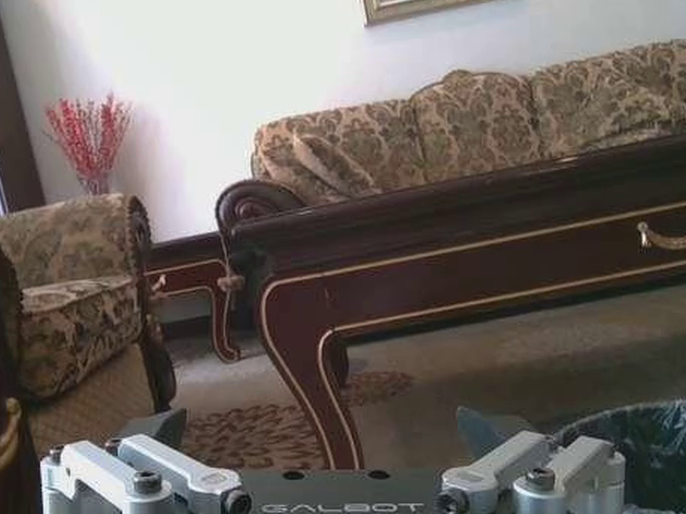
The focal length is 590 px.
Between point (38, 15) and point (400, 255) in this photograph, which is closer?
point (400, 255)

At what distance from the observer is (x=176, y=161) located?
294.8 centimetres

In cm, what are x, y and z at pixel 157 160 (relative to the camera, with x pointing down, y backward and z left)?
(-49.2, -294.2, 94.4)

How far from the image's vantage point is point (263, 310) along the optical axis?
93.1 cm

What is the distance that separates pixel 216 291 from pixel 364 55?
4.842 ft

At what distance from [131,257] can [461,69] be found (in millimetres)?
1997

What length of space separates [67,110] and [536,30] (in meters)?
2.267

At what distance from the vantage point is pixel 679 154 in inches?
36.36

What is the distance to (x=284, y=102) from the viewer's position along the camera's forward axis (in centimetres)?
295.4

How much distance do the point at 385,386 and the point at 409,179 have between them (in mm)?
1198

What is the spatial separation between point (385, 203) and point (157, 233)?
2.274 m

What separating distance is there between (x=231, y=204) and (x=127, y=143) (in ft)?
3.837

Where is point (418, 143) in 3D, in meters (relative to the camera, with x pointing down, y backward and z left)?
(-0.506, -2.702, -0.333)

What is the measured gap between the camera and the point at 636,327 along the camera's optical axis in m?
1.751

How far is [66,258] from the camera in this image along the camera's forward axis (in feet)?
4.861

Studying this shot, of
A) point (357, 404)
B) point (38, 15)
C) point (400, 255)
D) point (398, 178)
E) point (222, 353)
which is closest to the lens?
point (400, 255)

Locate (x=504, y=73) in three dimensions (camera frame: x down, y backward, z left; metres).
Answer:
(-0.840, -2.805, -0.737)

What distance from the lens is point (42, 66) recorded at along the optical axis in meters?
2.882

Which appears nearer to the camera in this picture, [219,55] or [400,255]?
[400,255]

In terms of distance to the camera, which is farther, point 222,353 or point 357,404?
point 222,353

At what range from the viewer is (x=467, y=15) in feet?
9.712

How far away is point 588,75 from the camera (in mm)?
2683

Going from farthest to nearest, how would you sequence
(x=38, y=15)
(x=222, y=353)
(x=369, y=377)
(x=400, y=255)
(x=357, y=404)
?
(x=38, y=15) → (x=222, y=353) → (x=369, y=377) → (x=357, y=404) → (x=400, y=255)
